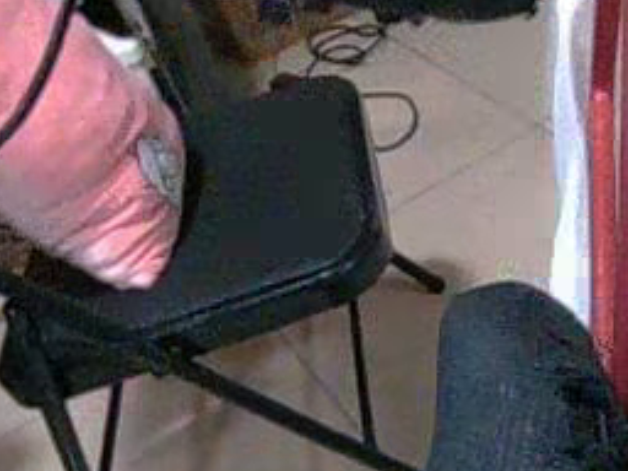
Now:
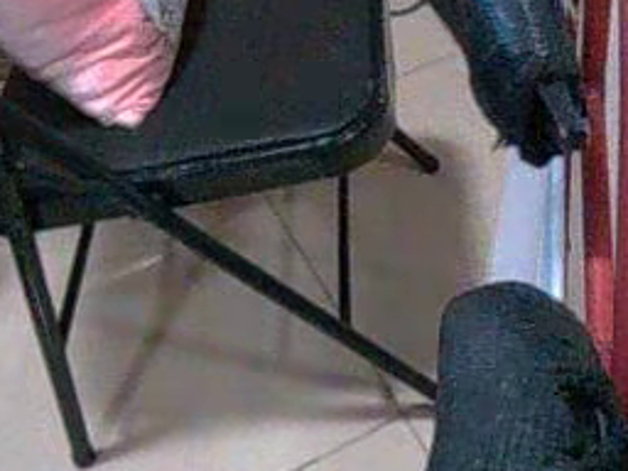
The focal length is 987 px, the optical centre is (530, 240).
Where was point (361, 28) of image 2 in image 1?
[350, 164]
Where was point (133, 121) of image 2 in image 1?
[147, 282]
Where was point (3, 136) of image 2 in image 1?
[28, 313]
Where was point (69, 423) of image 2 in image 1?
out of view
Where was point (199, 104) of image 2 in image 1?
[207, 256]
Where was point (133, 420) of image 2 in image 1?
out of view
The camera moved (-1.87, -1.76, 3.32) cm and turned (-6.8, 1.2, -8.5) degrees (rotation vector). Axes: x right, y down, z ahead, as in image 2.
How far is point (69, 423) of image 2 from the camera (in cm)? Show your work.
Match in image 1: out of view, so can't triangulate
Estimated depth ≈ 96.1 cm
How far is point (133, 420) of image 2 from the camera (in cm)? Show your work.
Match in image 1: out of view, so can't triangulate
Estimated depth ≈ 104.1 cm
